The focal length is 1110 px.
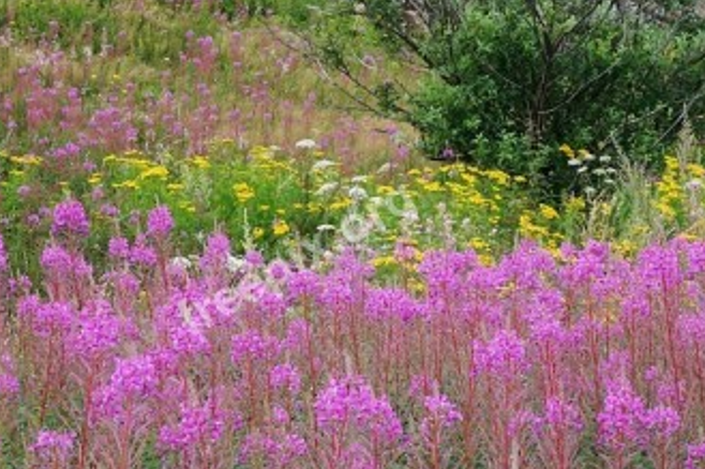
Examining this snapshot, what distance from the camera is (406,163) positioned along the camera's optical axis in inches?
462

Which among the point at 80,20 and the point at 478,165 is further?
the point at 80,20

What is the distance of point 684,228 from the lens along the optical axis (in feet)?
29.0

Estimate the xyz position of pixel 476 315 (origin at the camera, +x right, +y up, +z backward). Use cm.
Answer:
(42, -28, -376)

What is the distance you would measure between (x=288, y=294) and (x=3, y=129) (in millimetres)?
7470

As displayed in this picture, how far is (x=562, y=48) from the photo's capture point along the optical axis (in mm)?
10155

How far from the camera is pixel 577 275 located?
432 cm

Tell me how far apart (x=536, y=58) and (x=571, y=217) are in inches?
68.4

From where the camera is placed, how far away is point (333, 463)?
2.31m

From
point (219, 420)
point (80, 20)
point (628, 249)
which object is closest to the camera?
point (219, 420)

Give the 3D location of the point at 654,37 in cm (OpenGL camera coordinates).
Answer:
(270, 175, -1009)

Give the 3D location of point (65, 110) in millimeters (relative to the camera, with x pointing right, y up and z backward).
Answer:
(-2902, 1241, -11320)

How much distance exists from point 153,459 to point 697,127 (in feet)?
28.6

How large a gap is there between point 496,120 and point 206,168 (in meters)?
2.73

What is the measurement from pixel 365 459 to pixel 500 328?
1.34 metres

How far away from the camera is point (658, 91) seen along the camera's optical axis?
10.6 metres

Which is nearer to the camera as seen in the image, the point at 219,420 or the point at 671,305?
the point at 219,420

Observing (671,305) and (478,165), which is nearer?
(671,305)

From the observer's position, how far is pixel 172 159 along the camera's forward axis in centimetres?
1063

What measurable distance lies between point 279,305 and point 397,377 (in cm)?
54

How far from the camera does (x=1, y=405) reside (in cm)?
349

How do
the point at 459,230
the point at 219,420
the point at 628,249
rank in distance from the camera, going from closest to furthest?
the point at 219,420 < the point at 628,249 < the point at 459,230

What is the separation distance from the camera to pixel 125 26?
15917 mm
